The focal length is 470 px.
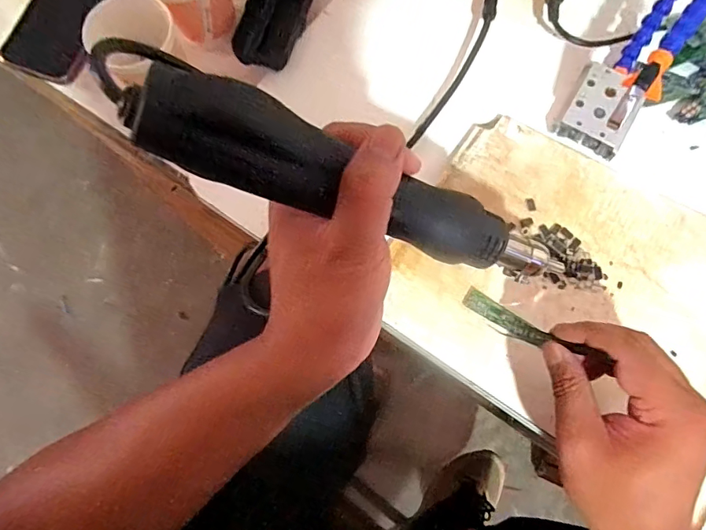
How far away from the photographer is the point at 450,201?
0.258 m

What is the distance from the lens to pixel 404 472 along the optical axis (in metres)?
0.973

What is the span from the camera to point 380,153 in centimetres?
20.8

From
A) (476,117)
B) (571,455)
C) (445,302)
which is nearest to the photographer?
(571,455)

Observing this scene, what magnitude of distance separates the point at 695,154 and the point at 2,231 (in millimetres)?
1517

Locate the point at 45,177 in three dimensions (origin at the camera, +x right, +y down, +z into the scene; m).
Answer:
(-0.841, -0.233, 1.385)

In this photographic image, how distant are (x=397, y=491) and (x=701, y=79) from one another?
2.866 feet

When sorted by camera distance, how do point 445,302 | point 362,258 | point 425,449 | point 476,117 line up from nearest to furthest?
point 362,258
point 445,302
point 476,117
point 425,449

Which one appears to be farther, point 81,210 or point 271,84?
point 81,210

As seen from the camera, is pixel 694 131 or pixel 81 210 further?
pixel 81 210

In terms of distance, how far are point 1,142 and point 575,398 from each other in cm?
157.0

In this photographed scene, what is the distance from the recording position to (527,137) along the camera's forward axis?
1.332 feet

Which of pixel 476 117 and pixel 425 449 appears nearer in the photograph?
pixel 476 117

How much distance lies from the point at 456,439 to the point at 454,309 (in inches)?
29.06

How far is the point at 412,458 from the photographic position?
0.981 meters

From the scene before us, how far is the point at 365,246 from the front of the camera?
0.219 m

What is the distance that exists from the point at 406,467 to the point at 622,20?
2.810ft

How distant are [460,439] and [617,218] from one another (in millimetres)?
751

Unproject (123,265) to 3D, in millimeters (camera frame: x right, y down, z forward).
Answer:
(-531, 8, 1152)

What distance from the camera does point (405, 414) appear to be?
39.23 inches

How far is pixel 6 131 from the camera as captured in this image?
4.500 feet

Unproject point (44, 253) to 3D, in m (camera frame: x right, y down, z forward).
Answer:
(-0.894, -0.027, 1.454)

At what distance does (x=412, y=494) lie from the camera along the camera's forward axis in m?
0.965
